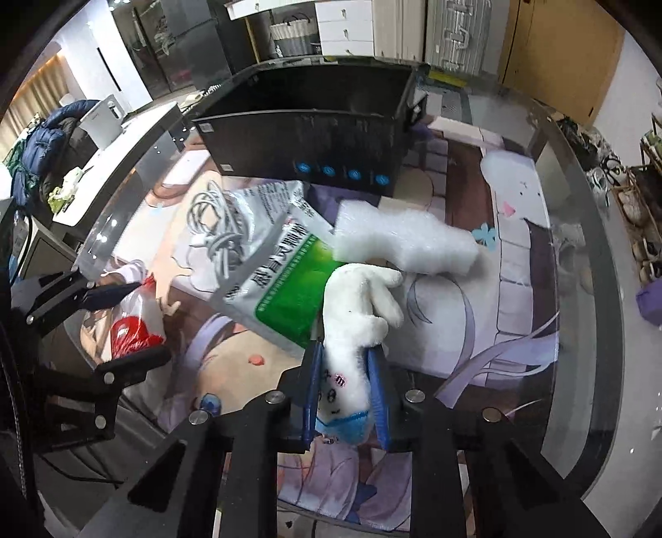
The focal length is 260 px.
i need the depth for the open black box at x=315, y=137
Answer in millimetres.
~155 mm.
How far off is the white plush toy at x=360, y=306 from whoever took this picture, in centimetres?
~12.0 cm.
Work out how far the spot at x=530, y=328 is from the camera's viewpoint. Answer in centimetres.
~14.2 cm.
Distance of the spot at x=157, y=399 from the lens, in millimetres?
~136 mm.
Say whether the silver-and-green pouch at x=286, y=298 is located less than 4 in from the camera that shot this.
No.
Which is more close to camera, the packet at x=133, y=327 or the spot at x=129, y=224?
The packet at x=133, y=327.
